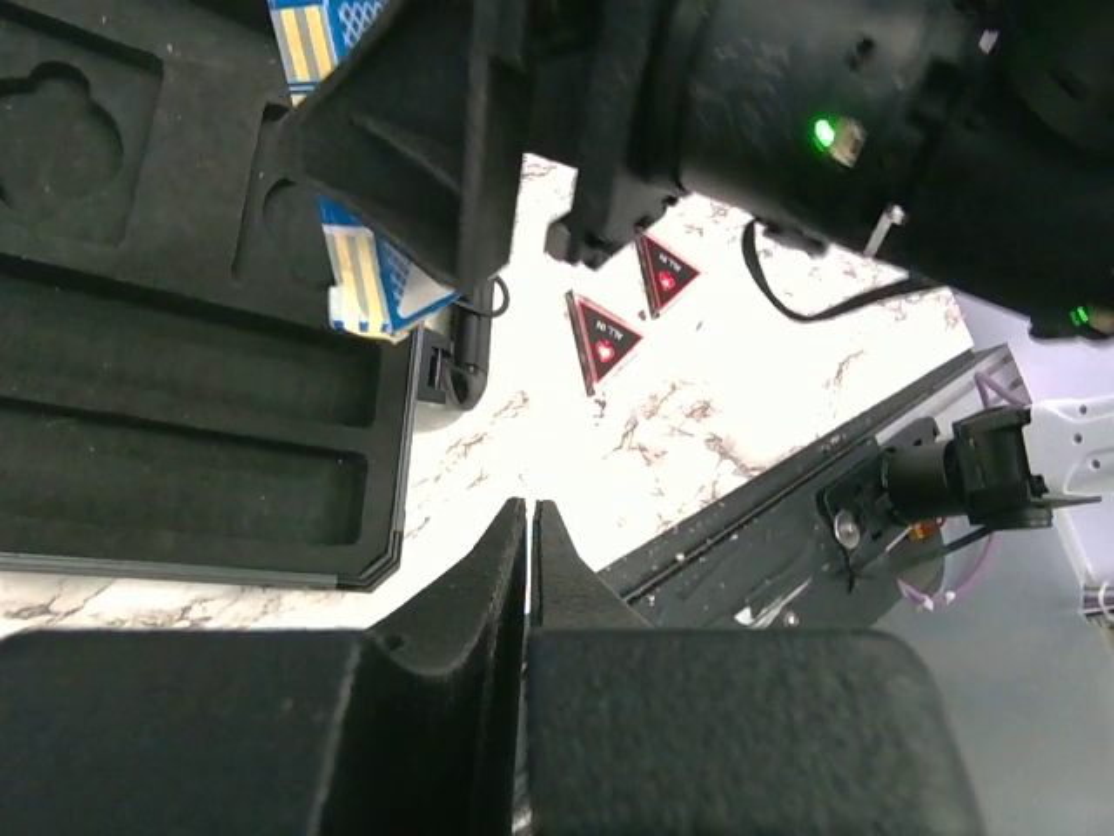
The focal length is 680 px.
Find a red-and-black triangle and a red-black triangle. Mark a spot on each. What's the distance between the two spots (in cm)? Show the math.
Red-and-black triangle: at (604, 338), depth ~ 44.7 cm
Red-black triangle: at (667, 274), depth ~ 49.2 cm
Difference in the image plane ~ 7.1 cm
Depth difference = 49.2 - 44.7 = 4.5 cm
Straight-line distance = sqrt(difference in the image plane**2 + depth difference**2) = sqrt(7.1**2 + 4.5**2) = 8.4 cm
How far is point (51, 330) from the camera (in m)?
0.260
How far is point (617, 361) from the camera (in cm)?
44.9
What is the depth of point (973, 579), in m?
0.635
